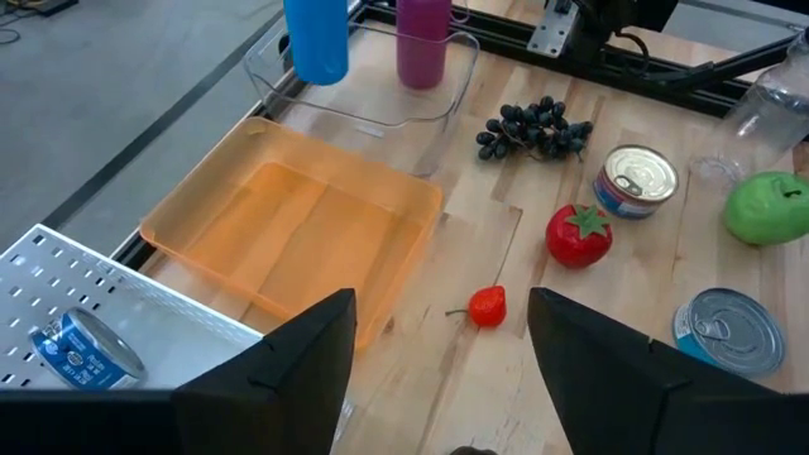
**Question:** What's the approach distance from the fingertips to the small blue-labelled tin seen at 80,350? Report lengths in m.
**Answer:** around 0.165 metres

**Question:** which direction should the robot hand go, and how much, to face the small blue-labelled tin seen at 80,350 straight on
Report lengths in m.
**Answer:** left by 0.264 metres; down by 0.138 metres

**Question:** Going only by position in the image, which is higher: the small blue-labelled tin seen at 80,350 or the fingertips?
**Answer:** the fingertips

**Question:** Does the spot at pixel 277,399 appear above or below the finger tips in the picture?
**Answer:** below

